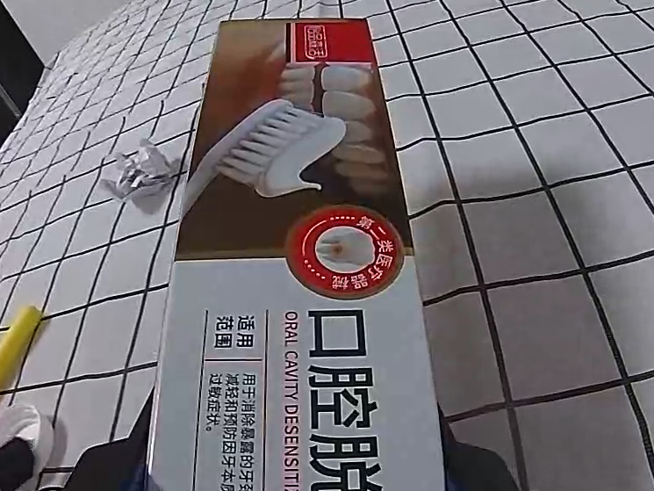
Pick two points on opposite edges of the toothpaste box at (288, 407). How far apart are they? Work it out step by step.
Actual size: about 5.3 cm
Edges: (154, 408), (435, 406)
Apparent size = sqrt((435 - 154)^2 + (408 - 406)^2) = 281 px
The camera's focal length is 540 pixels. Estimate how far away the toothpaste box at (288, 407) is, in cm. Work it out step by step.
Depth = focal length * actual size / apparent size = 540 * 5.3 / 281 = 10.2 cm
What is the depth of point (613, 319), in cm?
15.6
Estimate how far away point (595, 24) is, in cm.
27.0
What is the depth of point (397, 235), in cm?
11.9
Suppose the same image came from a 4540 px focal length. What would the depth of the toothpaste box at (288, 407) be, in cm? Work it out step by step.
Depth = focal length * actual size / apparent size = 4540 * 5.3 / 281 = 85.6 cm
